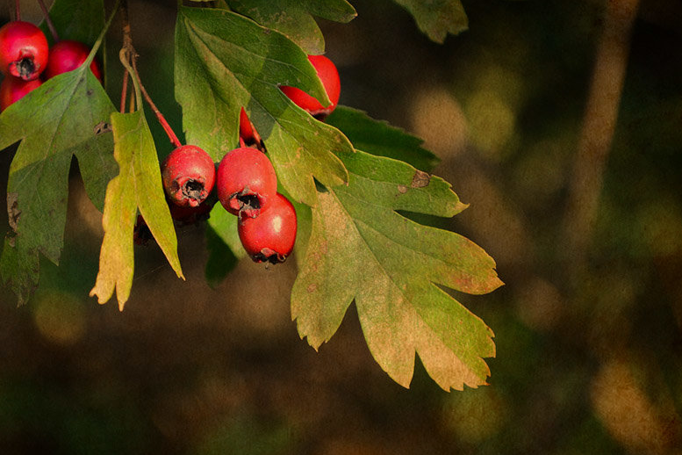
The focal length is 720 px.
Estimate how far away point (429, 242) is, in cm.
12.6
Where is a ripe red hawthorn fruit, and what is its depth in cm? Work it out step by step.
Position in the image: (246, 181)
Edges: (245, 215), (246, 147)
Size in pixels = √((246 - 245)² + (215 - 147)²) = 68 px
Actual size ≈ 1.1 cm
Depth = focal length · actual size / size in pixels = 720 · 1.1 / 68 = 11.6 cm
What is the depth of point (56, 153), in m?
0.123
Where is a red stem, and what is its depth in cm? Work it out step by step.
Position in the image: (160, 115)
Edges: (132, 63), (178, 147)
Size in pixels = √((178 - 132)² + (147 - 63)²) = 96 px
Actual size ≈ 1.6 cm
Depth = focal length · actual size / size in pixels = 720 · 1.6 / 96 = 12.0 cm
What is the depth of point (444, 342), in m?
0.124
